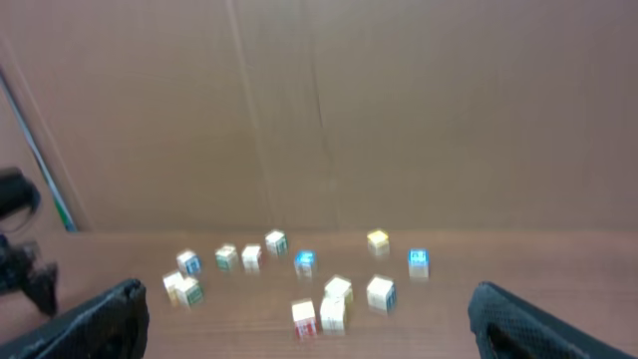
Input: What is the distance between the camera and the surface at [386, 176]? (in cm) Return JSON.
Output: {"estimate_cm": 61.2}
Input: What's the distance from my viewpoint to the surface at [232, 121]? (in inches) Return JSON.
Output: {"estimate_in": 25.6}
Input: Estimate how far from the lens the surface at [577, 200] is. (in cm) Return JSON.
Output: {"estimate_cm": 54.0}
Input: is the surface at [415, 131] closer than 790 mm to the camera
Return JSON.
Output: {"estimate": true}
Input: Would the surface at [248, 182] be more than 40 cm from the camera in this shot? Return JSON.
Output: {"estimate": true}
